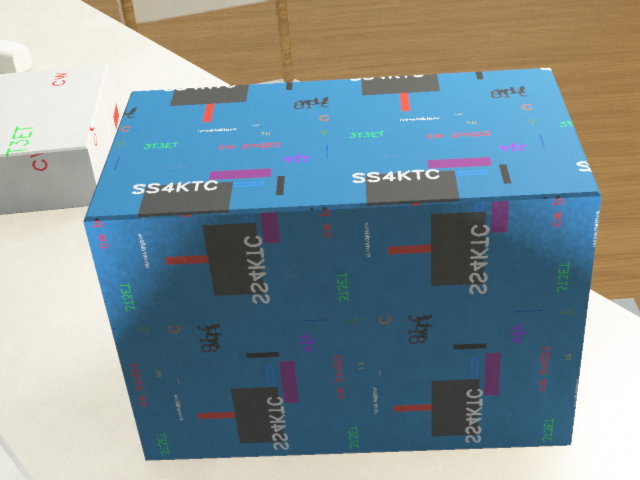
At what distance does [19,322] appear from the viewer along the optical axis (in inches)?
12.95

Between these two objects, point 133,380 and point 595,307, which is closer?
point 133,380

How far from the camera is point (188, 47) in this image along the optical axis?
389.6 cm

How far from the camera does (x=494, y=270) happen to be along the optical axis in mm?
232

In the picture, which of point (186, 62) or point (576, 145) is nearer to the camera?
point (576, 145)

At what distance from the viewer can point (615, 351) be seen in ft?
0.976

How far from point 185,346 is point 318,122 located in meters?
0.068

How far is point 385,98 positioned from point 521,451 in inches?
4.10

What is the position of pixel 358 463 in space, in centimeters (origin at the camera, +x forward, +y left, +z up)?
(26.9, -1.1, -6.2)

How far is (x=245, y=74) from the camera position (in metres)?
3.663

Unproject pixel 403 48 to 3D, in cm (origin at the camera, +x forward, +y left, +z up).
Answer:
(374.9, -32.3, 74.1)

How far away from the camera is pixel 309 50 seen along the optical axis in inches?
149.37

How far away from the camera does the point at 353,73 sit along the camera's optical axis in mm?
3606

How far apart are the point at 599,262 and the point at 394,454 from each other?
2.438 meters

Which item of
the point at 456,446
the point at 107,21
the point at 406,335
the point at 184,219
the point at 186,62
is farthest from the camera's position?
the point at 107,21

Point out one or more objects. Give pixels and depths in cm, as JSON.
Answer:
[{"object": "box", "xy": [348, 264], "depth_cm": 23.2}]

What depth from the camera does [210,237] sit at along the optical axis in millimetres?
227

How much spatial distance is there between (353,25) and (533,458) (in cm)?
380.9
